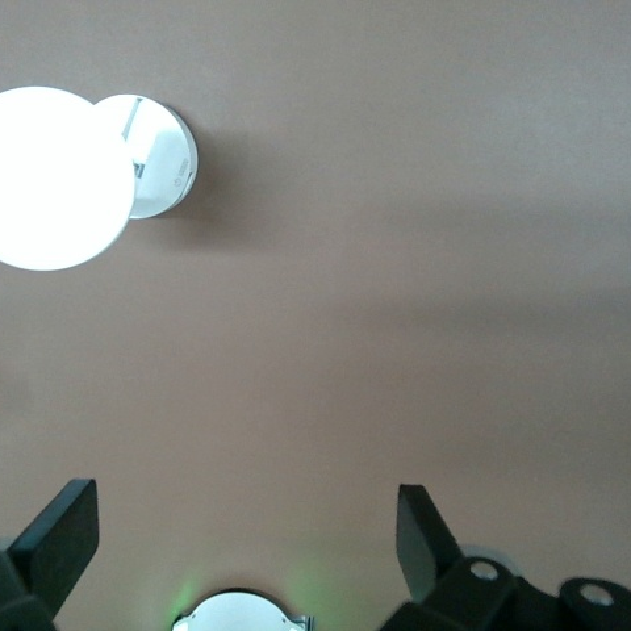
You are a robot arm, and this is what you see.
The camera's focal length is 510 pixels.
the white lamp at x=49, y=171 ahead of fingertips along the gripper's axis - 0.17 m
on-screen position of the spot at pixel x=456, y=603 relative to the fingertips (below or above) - below
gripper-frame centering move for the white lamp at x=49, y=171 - 0.14 m left, 0.14 m up
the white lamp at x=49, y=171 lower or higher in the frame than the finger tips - higher
